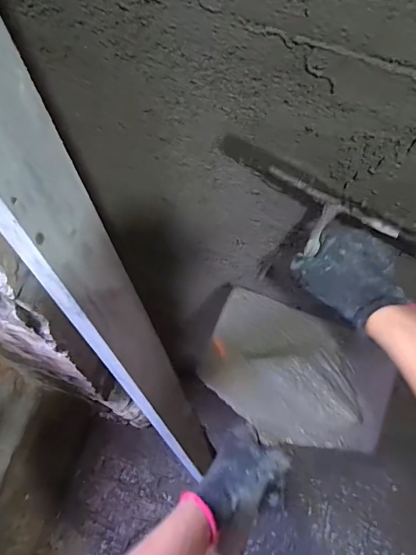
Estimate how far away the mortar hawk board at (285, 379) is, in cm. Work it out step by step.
Edge pixels: (204, 344), (385, 414)
Real size ~ 26.7 cm
Size in the image = sqrt((385 - 204)**2 + (414 - 344)**2) = 194 px
Focal length ~ 400 px
Distance from the camera = focal length * real size / size in the image = 400 * 26.7 / 194 = 55.1 cm
